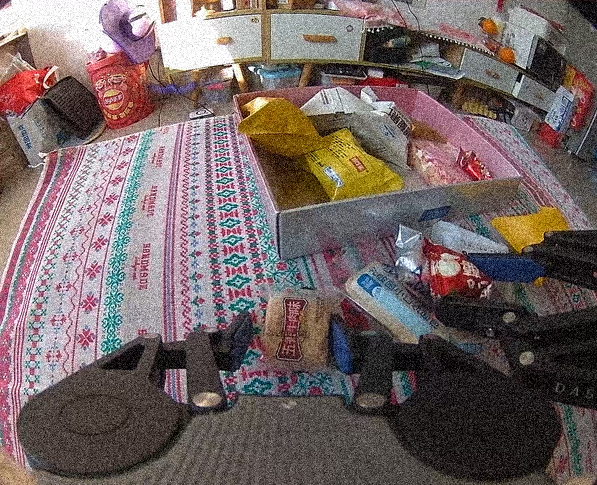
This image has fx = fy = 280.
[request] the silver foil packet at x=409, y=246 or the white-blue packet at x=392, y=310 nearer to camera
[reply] The white-blue packet.
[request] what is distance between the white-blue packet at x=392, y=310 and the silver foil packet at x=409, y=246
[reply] 51 mm.
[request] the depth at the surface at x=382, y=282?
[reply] 158 mm.
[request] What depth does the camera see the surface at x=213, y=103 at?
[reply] 1008 mm.
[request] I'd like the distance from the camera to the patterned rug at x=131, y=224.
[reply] 205 mm.
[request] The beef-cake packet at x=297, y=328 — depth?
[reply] 136 mm.
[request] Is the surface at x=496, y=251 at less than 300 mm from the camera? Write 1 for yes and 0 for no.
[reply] 1
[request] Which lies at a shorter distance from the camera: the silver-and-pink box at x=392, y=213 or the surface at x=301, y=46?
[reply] The silver-and-pink box at x=392, y=213.
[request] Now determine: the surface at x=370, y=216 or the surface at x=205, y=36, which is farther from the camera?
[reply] The surface at x=205, y=36.
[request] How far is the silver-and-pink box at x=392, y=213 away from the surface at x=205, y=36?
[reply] 1021 mm.
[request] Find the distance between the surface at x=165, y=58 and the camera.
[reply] 769 mm.
